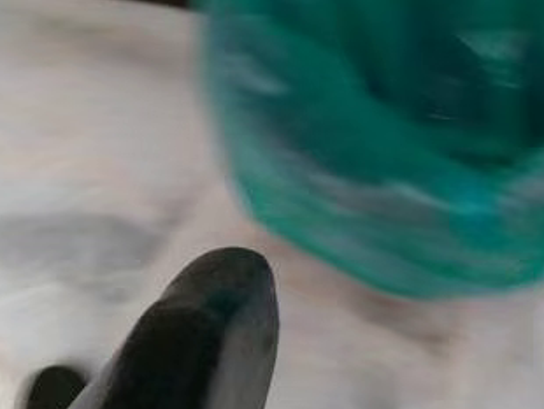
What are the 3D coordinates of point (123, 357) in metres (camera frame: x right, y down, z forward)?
(-0.014, 0.015, 0.068)

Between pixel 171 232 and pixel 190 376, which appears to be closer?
pixel 190 376

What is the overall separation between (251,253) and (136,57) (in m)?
0.72

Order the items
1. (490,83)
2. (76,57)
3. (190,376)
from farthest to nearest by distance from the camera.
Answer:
(76,57), (490,83), (190,376)

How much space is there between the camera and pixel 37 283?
697mm

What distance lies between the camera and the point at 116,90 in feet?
2.53

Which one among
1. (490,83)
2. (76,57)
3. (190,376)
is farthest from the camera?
(76,57)

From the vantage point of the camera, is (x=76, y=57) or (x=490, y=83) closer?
(x=490, y=83)

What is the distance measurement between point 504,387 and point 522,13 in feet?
1.08

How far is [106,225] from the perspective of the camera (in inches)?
27.81

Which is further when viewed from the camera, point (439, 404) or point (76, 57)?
point (76, 57)

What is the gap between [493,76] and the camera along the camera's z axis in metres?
0.58

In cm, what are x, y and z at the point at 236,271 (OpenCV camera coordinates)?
(-0.4, 0.8, 8.9)

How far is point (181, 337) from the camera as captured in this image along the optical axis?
0.226 ft

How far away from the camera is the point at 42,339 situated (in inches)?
26.81

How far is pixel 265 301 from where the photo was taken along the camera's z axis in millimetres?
94

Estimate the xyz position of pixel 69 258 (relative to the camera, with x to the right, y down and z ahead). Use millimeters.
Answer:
(-193, 53, 701)

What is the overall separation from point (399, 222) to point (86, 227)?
0.40 metres

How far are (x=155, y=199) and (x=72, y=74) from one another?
187mm

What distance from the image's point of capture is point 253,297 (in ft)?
0.28

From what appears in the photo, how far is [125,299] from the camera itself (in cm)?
68.0

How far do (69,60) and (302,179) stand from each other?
1.582ft

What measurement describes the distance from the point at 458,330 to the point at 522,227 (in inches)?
10.35
